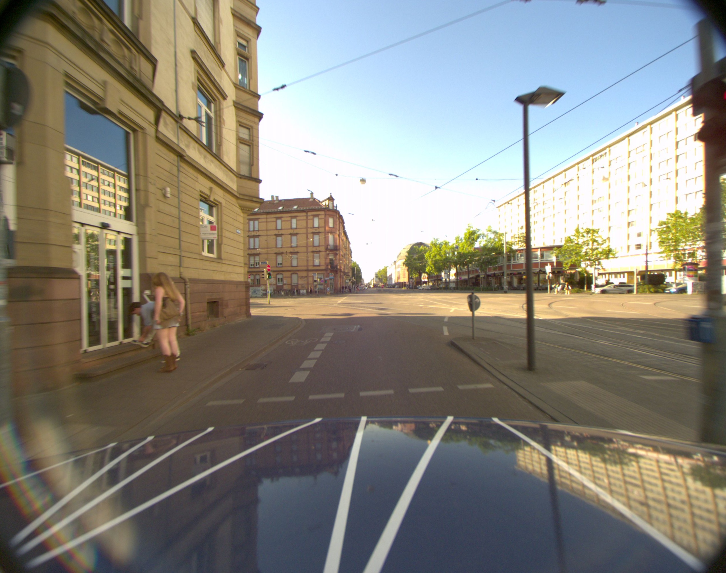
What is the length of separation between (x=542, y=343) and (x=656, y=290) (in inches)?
2393

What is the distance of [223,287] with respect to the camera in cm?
989

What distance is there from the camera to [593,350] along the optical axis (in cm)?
717

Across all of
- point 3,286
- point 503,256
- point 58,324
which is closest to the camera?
point 3,286

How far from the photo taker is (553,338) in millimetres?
8681

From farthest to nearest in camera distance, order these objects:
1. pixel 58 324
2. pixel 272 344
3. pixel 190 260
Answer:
pixel 190 260 > pixel 272 344 > pixel 58 324

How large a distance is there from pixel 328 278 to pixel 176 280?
4222cm

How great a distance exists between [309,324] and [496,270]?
46.9 metres

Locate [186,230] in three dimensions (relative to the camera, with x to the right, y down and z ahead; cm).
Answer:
(-558, -183, 799)

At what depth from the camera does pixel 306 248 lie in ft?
165

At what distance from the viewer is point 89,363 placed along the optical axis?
434cm

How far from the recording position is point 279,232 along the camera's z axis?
51039 mm

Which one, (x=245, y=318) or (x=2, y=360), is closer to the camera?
(x=2, y=360)

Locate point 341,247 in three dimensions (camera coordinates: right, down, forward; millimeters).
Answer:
(-5031, -9291, 57044)

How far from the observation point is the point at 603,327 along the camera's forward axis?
11461 mm

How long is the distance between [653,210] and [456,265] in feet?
141

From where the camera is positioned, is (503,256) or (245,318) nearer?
(245,318)

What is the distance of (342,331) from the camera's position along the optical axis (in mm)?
9384

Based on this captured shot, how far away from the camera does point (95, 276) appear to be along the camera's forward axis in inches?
178

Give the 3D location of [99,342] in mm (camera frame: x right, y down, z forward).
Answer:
(-5422, 1080, 5214)

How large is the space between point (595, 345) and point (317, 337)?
338 inches

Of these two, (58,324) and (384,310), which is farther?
(384,310)

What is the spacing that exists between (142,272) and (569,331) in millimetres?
14023
